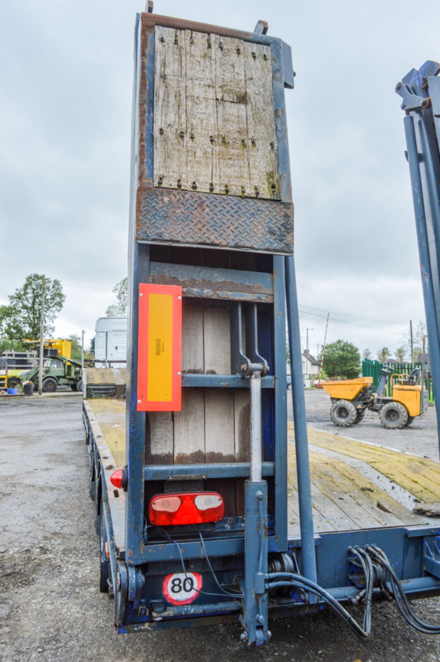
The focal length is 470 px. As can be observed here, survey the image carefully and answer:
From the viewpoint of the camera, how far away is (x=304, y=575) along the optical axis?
7.27ft

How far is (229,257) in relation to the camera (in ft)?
8.18

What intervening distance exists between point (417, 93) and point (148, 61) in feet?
5.07

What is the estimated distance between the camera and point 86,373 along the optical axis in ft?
39.3

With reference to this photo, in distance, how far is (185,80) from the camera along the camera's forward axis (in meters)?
2.40

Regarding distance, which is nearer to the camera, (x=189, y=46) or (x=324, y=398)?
(x=189, y=46)

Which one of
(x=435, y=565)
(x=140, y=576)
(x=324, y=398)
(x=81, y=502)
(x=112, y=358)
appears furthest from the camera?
(x=324, y=398)

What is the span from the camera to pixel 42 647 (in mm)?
2723

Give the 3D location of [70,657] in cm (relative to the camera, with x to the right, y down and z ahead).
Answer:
(-83, 182, 262)

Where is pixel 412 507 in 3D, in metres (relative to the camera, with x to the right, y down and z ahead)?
(1.17, 1.07, 2.85)

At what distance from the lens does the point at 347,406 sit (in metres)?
12.8

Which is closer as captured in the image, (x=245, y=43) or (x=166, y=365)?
(x=166, y=365)

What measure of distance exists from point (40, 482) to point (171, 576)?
518 cm

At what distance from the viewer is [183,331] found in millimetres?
2377

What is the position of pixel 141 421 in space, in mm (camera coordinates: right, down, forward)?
(-354, 408, 2121)

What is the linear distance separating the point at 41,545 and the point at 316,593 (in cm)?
320

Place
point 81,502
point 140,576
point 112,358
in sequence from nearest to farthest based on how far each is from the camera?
1. point 140,576
2. point 81,502
3. point 112,358

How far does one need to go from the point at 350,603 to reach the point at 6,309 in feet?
176

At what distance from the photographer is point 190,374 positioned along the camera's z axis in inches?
86.7

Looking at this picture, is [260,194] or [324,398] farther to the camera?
[324,398]

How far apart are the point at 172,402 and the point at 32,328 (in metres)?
51.6

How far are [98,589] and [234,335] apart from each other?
2.40 meters

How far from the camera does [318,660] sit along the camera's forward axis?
2533 mm
